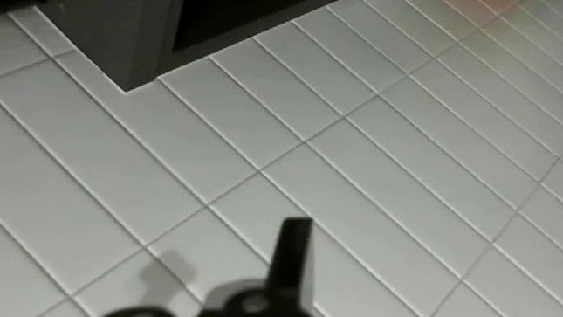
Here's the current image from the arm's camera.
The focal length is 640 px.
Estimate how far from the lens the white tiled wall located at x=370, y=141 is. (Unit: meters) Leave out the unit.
0.766

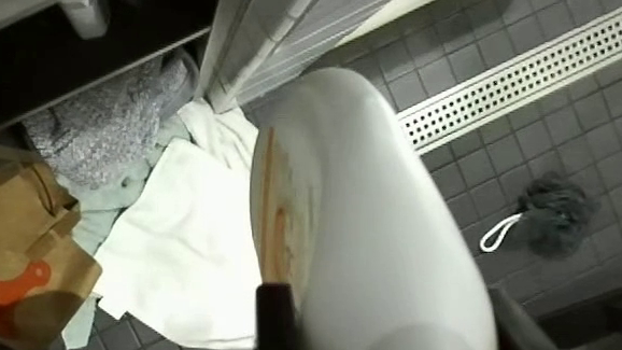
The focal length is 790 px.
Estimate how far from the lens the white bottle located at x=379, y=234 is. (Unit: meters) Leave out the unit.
0.153

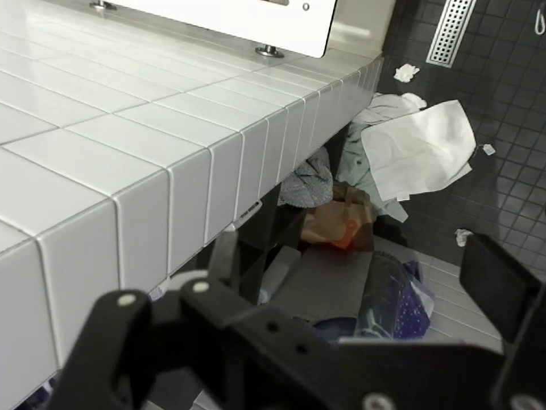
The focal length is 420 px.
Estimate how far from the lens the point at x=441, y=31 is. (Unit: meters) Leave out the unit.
1.192

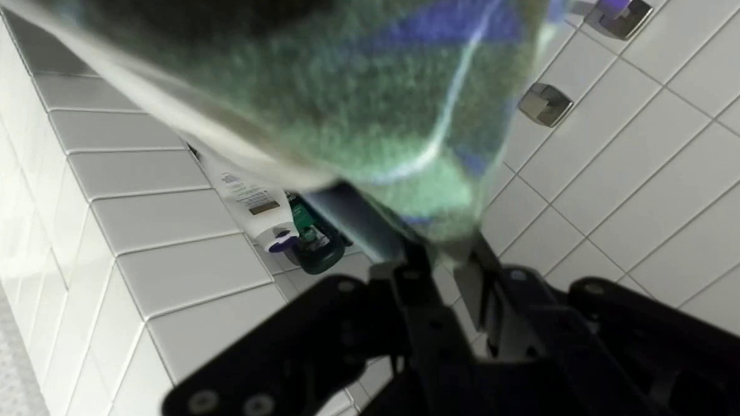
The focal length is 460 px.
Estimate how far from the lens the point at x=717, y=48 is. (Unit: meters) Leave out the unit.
0.586

